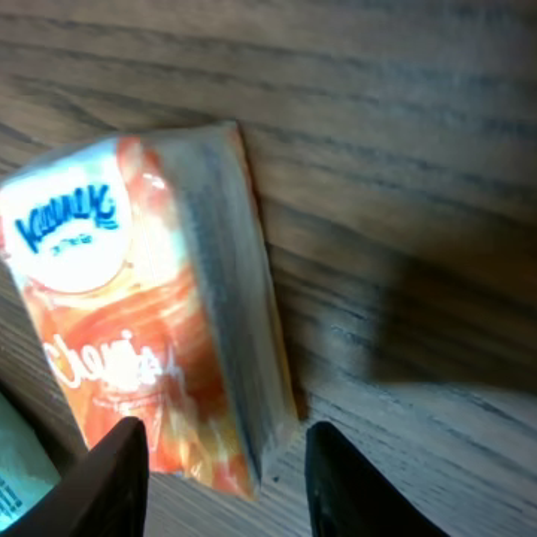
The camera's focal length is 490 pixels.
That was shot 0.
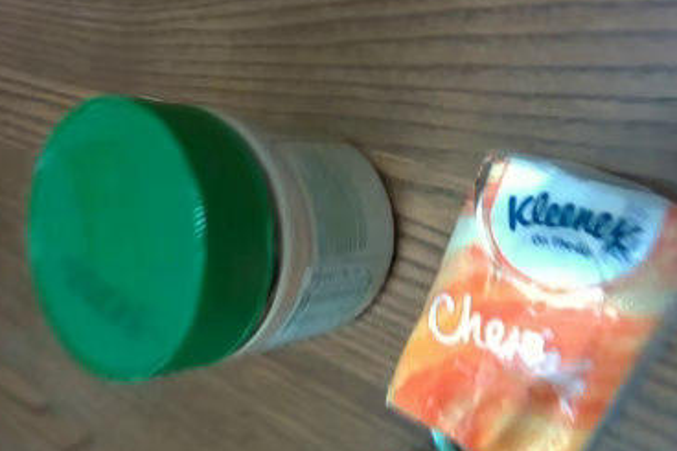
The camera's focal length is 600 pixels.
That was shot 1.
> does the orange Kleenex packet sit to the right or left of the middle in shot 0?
left
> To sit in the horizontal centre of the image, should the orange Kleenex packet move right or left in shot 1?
left
